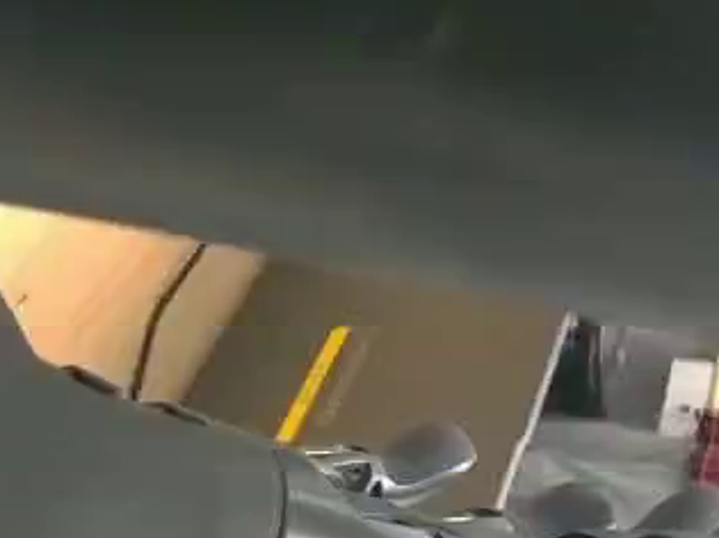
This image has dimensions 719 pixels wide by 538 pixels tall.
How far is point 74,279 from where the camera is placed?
1.701 feet

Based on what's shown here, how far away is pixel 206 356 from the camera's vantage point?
1.986 feet

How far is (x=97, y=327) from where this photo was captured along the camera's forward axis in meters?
0.535

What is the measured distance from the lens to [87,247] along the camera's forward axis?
0.525 metres

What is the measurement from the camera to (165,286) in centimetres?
57.4
